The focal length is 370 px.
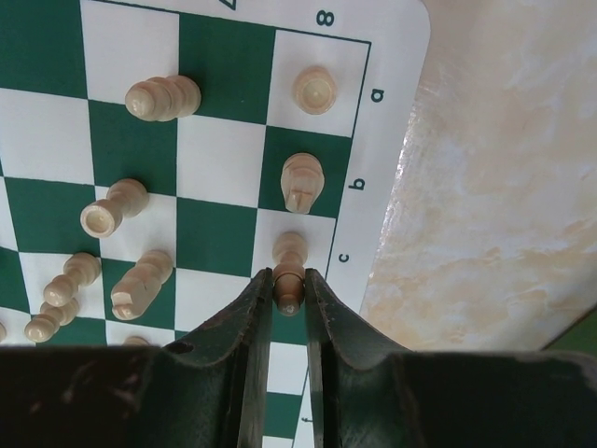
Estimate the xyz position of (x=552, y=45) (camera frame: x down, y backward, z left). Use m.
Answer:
(-0.070, -0.138, -0.097)

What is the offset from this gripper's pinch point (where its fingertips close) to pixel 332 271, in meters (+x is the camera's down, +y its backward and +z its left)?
(0.001, -0.026, -0.020)

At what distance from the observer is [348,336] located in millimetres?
82

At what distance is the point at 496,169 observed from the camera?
0.515ft

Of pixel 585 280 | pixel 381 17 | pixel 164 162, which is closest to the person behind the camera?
pixel 381 17

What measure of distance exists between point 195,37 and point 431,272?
14.5 centimetres

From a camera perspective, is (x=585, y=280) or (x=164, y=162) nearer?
(x=164, y=162)

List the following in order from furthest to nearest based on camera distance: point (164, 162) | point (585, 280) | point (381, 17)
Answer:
point (585, 280)
point (164, 162)
point (381, 17)

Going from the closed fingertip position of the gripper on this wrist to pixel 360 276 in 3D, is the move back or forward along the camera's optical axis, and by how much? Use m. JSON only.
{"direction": "forward", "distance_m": 0.027}

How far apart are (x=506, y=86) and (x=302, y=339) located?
0.484ft

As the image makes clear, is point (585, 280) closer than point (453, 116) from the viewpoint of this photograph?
No

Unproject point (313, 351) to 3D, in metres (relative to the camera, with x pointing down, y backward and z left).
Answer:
(0.036, -0.105, -0.004)

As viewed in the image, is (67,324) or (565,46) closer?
(565,46)

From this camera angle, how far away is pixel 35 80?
0.468 ft

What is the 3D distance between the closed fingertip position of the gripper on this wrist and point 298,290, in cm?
1.5

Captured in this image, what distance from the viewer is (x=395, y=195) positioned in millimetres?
161

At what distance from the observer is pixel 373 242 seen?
0.554 feet

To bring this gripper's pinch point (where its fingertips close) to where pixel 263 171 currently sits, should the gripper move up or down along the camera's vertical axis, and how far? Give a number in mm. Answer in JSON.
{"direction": "up", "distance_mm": 44}

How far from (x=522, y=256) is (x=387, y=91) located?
10.3cm

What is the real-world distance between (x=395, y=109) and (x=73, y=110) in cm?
13.1

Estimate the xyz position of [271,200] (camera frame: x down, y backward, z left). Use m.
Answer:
(-0.012, -0.161, 0.012)

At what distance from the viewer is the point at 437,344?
0.194 meters

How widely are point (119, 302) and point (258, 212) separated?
2.63 inches

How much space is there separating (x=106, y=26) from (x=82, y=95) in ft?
0.093

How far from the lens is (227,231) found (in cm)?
16.7

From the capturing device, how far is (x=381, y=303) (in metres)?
0.183

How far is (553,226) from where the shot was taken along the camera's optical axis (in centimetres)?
16.7
